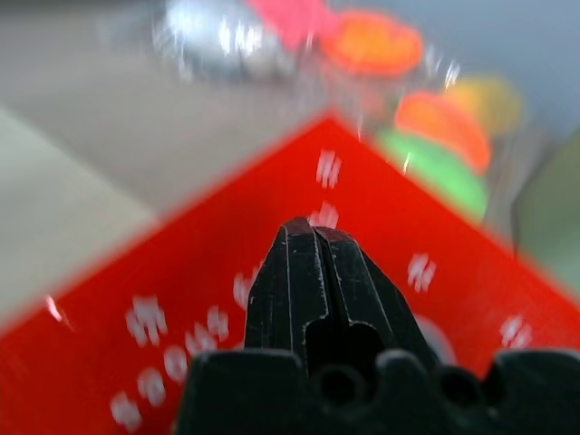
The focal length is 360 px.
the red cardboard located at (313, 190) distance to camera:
5.5 inches
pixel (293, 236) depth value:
3.3 inches
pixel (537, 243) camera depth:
10.2 inches
